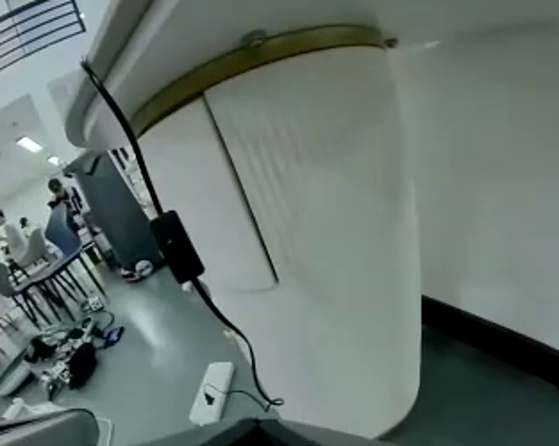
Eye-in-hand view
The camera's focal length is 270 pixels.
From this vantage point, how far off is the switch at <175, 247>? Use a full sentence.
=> The switch at <175, 247> is at a depth of 0.211 m.
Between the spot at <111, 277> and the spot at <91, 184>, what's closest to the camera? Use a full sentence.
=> Of the spot at <111, 277> and the spot at <91, 184>, the one in front from the camera's view is the spot at <91, 184>.
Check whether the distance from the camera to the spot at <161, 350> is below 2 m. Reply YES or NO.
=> YES
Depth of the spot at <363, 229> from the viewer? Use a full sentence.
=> The depth of the spot at <363, 229> is 0.317 m.
